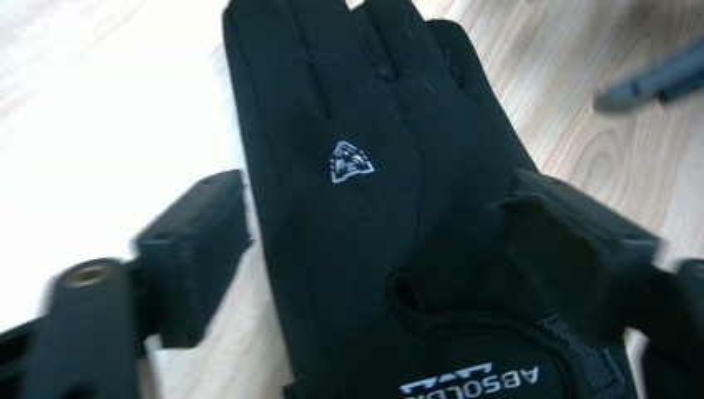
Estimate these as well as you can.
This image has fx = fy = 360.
From point x=336, y=348 to the logo-marked black glove at pixel x=374, y=167 it is 0.06 m.
From point x=567, y=65 to point x=234, y=306 it is 0.20 m.
From point x=686, y=206 to point x=626, y=180 it is 0.03 m.
